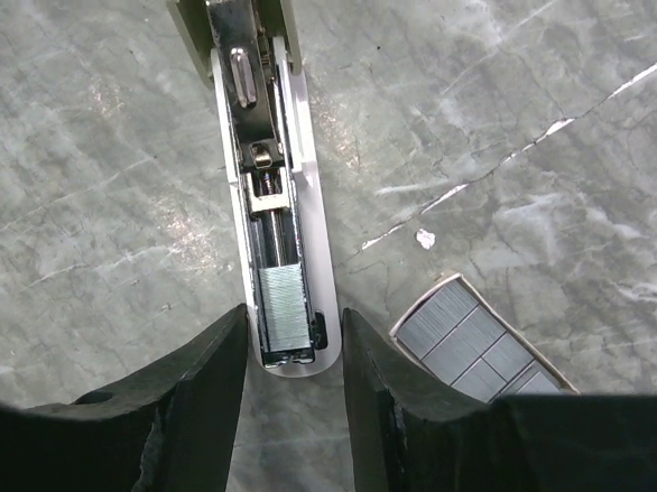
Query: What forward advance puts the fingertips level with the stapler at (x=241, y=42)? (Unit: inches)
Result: 1.5 in
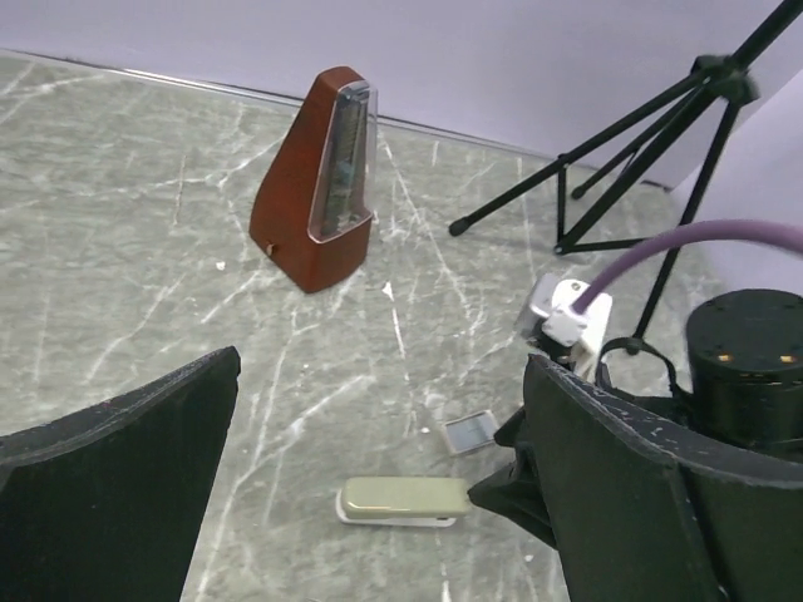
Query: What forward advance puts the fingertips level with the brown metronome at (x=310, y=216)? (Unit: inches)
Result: 10.4 in
